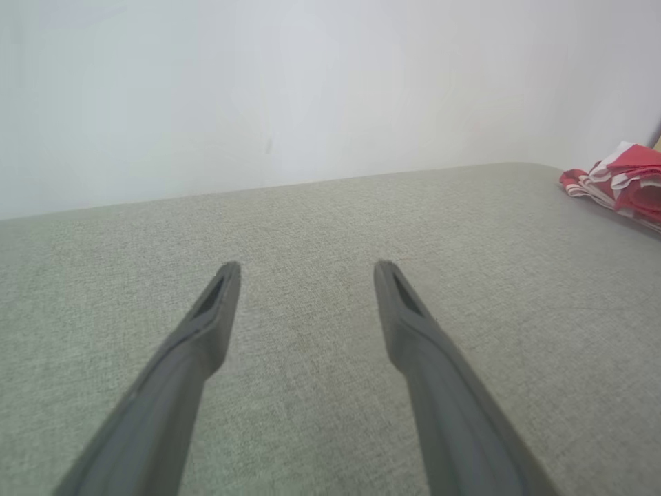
Query: i need the depth for the white wall at <207, 90>
Result: 42.2 cm
Query: i need the depth for the spot at pixel <558, 147>
Result: 85.8 cm
Query: i need the depth for the spot at pixel <338, 107>
Result: 52.4 cm
